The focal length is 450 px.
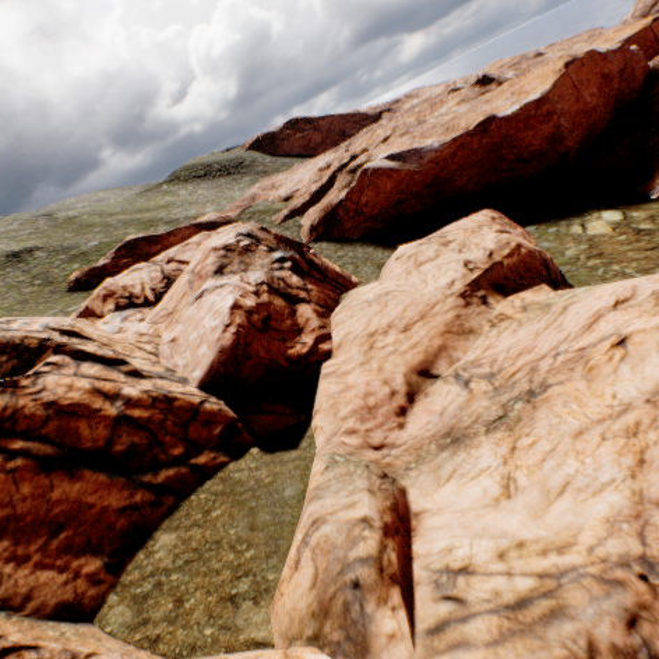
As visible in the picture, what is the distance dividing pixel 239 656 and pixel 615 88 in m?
55.9

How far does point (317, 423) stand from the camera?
733 inches

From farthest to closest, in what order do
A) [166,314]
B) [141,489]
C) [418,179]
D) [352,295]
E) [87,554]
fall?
[418,179] > [166,314] > [352,295] > [141,489] > [87,554]

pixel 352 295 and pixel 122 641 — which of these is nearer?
pixel 122 641

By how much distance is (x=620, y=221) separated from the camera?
32.4 m

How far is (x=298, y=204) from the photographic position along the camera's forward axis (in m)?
46.6

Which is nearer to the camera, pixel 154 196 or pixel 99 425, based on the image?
pixel 99 425

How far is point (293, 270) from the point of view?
988 inches

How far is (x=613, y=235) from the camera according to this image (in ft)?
101

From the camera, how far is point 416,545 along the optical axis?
12.2 m

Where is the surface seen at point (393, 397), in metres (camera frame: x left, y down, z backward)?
(-2.52, 2.74, -18.23)

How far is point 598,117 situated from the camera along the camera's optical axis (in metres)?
44.1

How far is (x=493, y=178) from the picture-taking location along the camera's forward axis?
4227 centimetres

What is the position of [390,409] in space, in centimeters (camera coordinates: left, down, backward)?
(-236, 319, -1785)

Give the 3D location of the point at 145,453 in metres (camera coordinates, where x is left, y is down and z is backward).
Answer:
(6.87, 4.61, -16.19)

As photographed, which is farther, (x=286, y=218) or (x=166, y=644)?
(x=286, y=218)

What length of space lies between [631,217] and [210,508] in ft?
110

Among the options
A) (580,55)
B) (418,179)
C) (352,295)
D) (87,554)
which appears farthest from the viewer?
(580,55)

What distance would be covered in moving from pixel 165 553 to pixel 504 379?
12997mm

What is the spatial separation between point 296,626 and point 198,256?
2199 centimetres

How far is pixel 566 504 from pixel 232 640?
9.31 m

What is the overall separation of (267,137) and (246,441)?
73.0 metres

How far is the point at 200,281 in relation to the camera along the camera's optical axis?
25646 millimetres
